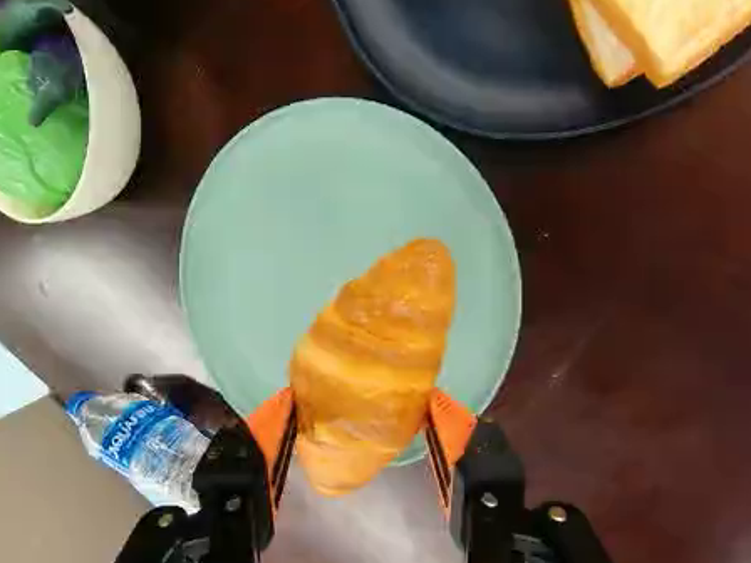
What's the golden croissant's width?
About 2.4 inches
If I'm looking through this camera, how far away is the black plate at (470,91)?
About 8.9 inches
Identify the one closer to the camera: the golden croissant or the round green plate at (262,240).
The golden croissant
